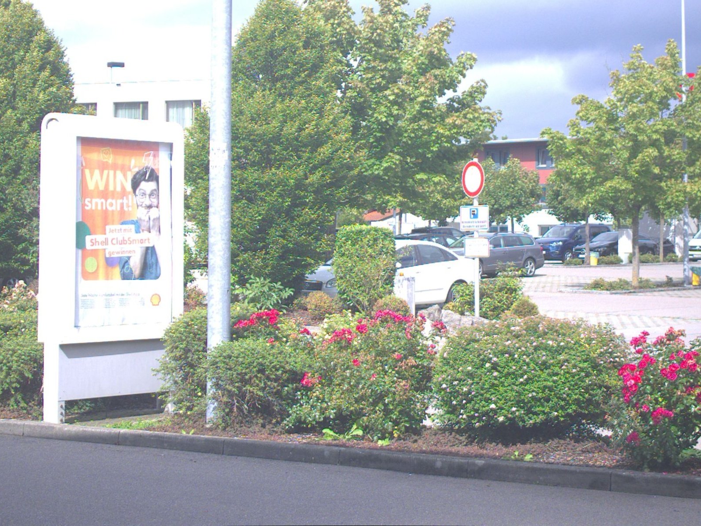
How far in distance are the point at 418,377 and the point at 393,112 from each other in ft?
62.5

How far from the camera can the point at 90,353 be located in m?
13.2

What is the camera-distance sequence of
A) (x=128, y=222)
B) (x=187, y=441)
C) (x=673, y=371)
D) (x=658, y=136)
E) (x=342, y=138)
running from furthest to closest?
1. (x=658, y=136)
2. (x=342, y=138)
3. (x=128, y=222)
4. (x=187, y=441)
5. (x=673, y=371)

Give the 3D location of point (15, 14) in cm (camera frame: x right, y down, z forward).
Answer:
(-749, -552, 3347)

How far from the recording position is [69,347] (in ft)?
42.8

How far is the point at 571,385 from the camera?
10.2 meters

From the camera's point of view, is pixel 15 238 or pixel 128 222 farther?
pixel 15 238

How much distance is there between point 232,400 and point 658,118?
93.1ft

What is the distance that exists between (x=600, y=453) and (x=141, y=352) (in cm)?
490

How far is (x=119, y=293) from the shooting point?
13.4 m

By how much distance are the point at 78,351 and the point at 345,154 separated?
47.6ft

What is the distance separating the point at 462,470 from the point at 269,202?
17.8m

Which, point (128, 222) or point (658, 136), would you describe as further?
point (658, 136)

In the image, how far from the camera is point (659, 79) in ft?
125

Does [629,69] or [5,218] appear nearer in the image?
[5,218]

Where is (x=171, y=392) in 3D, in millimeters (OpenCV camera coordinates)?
(-1638, 1175, 13743)

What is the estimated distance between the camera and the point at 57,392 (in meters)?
13.1

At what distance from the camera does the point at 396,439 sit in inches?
423

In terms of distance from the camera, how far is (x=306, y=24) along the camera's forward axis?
2706cm

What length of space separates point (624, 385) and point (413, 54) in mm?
23088

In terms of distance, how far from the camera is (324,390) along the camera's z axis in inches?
457

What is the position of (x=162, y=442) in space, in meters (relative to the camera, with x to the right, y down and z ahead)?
(-1.42, 1.34, 11.30)

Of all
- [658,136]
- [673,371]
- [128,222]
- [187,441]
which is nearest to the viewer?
[673,371]
